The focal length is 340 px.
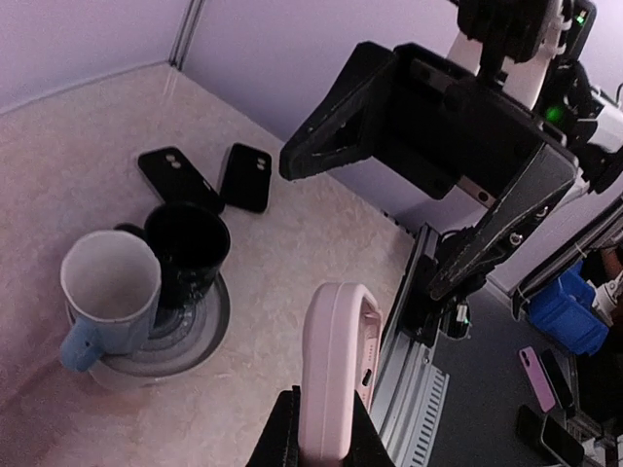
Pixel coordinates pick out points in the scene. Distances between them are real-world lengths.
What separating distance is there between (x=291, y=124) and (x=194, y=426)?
0.64 metres

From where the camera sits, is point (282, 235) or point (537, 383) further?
point (537, 383)

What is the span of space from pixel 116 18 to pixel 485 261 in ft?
2.45

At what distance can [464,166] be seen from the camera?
0.16 meters

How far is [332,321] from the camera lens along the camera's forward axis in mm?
68

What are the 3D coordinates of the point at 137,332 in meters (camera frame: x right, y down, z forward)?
(-0.142, 0.079, 0.247)

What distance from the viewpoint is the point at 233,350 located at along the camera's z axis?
365 mm

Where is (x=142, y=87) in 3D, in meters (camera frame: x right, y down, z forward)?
(-0.350, -0.303, 0.605)

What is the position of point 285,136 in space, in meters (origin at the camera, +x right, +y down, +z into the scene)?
(-0.062, -0.226, 0.773)

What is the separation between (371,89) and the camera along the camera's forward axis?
144 mm

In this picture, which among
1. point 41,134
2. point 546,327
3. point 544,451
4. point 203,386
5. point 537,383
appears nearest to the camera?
point 203,386

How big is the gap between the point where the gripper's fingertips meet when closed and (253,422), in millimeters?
276

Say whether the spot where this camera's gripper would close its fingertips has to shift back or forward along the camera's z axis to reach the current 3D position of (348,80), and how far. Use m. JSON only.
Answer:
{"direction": "forward", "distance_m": 0.045}

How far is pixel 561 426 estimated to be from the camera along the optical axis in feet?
1.58

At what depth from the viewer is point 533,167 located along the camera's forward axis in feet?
0.38

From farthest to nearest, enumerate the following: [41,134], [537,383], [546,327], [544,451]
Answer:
[546,327] → [537,383] → [544,451] → [41,134]

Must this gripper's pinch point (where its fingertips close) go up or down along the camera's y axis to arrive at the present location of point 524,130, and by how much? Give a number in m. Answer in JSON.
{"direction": "up", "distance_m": 0.096}

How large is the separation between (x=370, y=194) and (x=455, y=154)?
0.60 meters

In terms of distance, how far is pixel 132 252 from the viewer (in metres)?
0.26

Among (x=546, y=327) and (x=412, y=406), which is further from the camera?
(x=546, y=327)

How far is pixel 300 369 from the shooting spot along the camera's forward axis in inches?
15.28

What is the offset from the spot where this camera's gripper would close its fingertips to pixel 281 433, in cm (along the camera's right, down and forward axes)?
(-0.8, -0.6, -2.5)

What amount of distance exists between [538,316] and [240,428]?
68.8cm

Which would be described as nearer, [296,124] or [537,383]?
[537,383]

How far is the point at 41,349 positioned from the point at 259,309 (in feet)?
0.86

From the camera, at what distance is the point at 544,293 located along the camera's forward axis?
25.80 inches

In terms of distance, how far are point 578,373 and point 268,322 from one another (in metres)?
0.86
